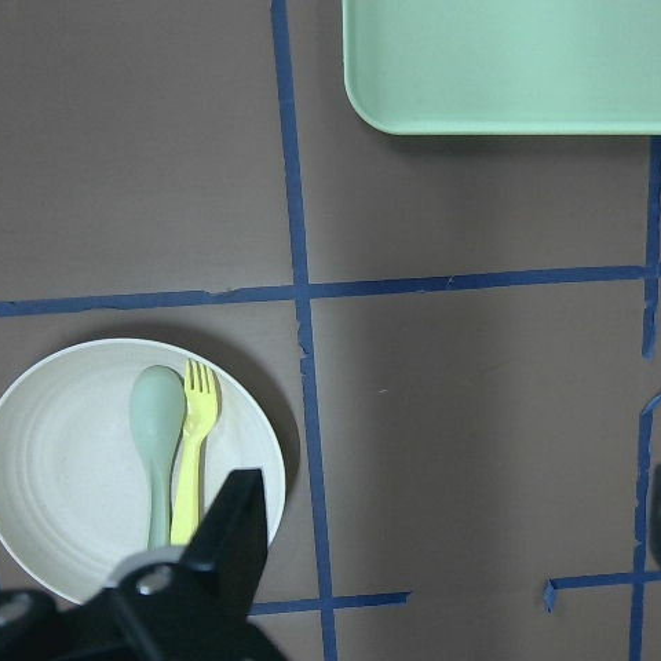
Left or right: which direction should I push the fork at (201, 395) to widen its gap from the photo's centre line? Answer: left
Could the gripper sweep through the whole left half of the photo and hit the part of the plate at (64, 485)? Answer: yes
From the camera's own point of view, is the plate at (64, 485) toward its right or left? Answer: left
